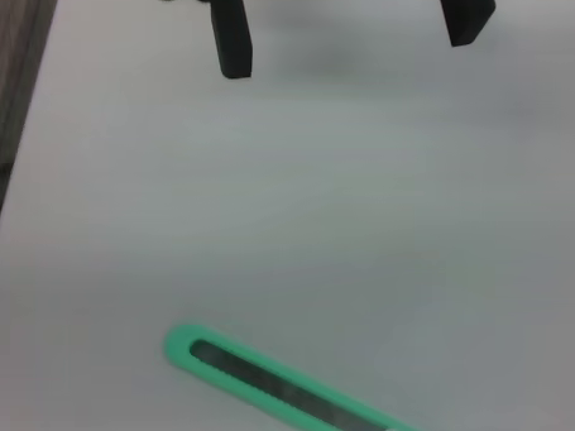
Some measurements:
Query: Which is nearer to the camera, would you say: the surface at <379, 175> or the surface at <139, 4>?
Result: The surface at <379, 175>.
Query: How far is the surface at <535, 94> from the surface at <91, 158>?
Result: About 17.9 centimetres.
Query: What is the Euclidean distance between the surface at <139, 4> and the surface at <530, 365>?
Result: About 22.8 centimetres.
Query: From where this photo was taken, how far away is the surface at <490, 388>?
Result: About 25.0 centimetres.
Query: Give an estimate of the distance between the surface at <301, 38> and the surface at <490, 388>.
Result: About 16.8 centimetres.
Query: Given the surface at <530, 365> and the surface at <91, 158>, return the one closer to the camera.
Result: The surface at <530, 365>.
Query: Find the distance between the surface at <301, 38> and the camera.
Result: About 33.1 centimetres.
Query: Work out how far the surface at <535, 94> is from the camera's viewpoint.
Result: About 30.3 centimetres.
